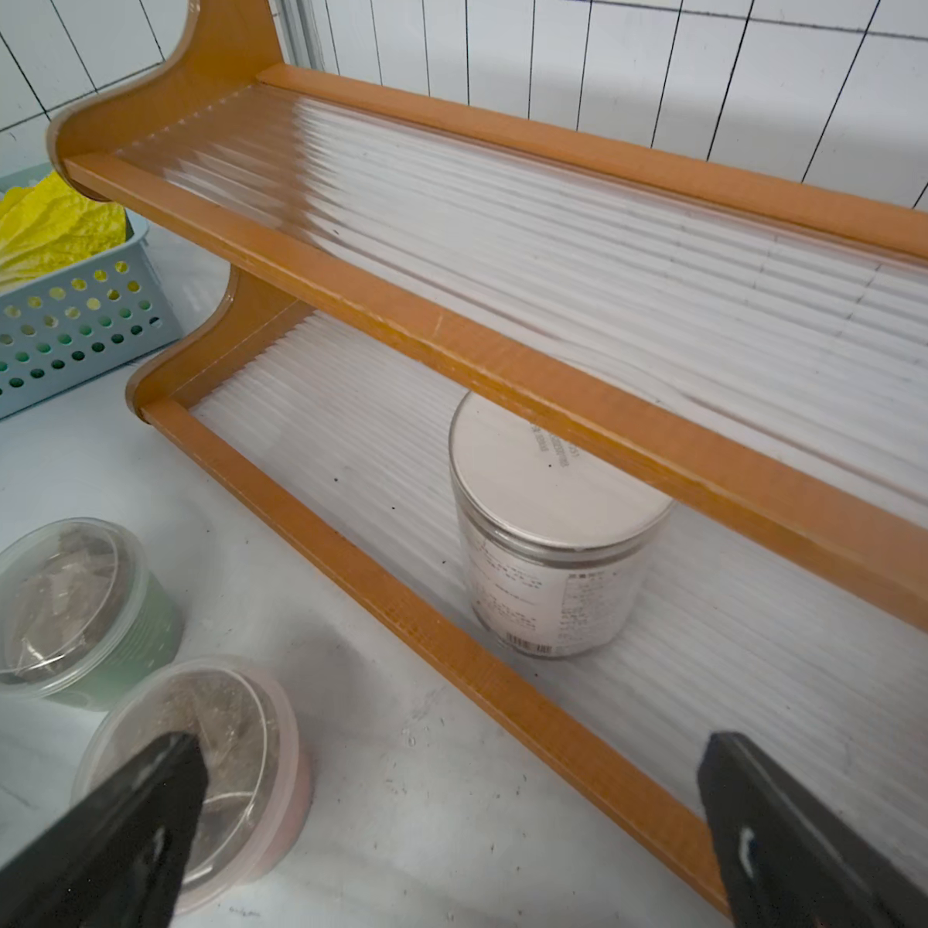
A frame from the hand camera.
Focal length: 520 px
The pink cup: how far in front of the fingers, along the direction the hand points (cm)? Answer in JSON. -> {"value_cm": 7.0}
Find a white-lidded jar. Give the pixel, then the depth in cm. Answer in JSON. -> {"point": [549, 547], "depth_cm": 17.6}
